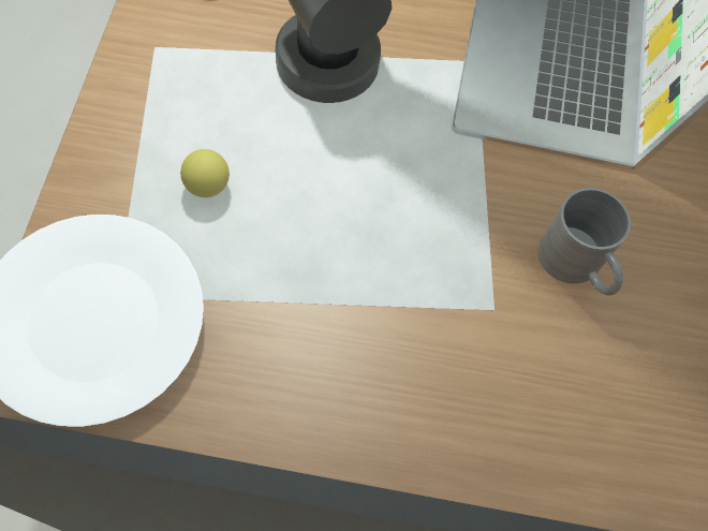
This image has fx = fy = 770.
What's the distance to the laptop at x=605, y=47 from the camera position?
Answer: about 104.3 cm
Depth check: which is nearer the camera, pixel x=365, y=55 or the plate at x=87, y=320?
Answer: the plate at x=87, y=320
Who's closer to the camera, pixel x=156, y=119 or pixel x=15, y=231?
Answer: pixel x=156, y=119
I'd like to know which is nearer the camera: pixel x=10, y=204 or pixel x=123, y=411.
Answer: pixel x=123, y=411
